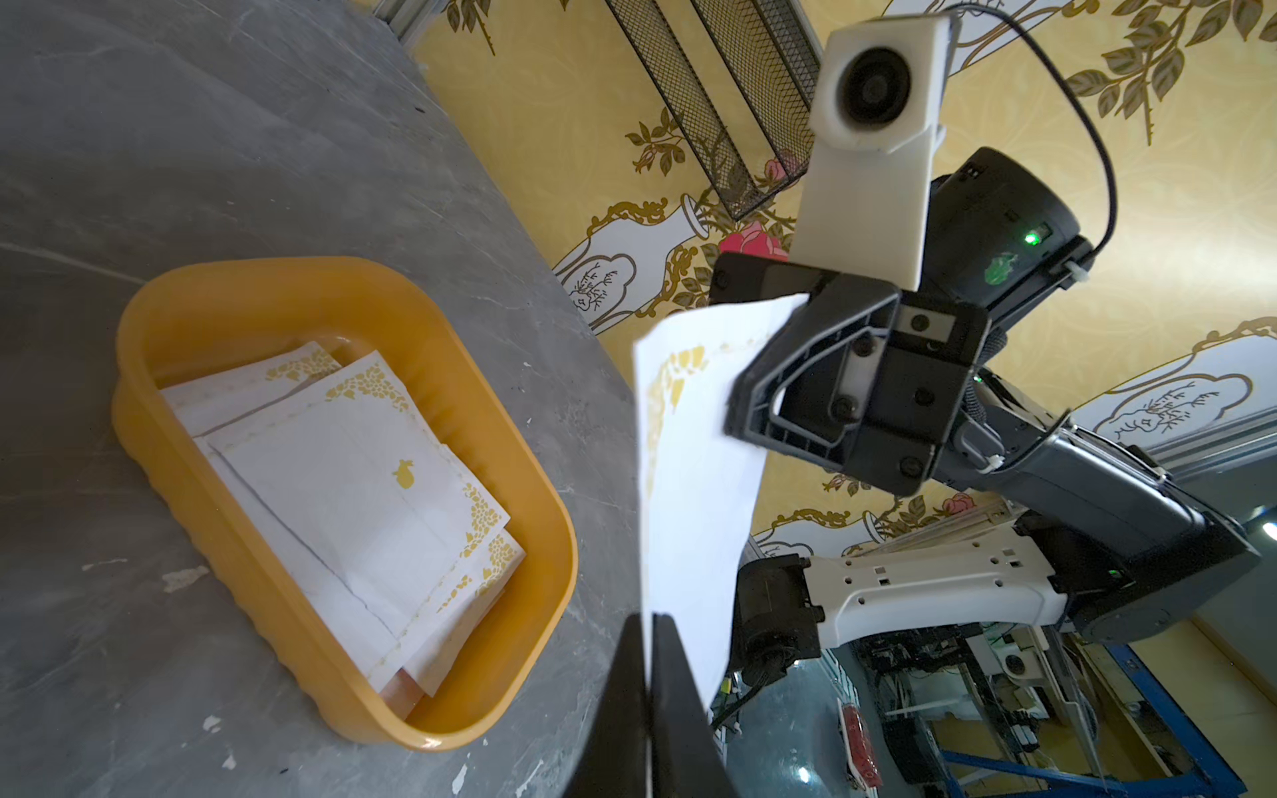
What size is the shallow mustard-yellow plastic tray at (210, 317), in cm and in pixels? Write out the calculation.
True size ≈ 23.9 cm
Edge pixels: (199, 265), (512, 697)
Apparent size = √((512 − 199)² + (697 − 265)²) = 533 px
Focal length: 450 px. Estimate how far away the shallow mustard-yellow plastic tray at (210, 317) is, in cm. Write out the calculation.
Distance from the camera = focal length × true size / apparent size = 450 × 23.9 / 533 = 20.2 cm
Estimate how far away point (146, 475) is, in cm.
20.2
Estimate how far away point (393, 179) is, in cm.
43.3
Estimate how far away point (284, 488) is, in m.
0.227
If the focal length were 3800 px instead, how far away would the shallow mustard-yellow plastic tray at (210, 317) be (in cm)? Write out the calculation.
Distance from the camera = focal length × true size / apparent size = 3800 × 23.9 / 533 = 170.4 cm
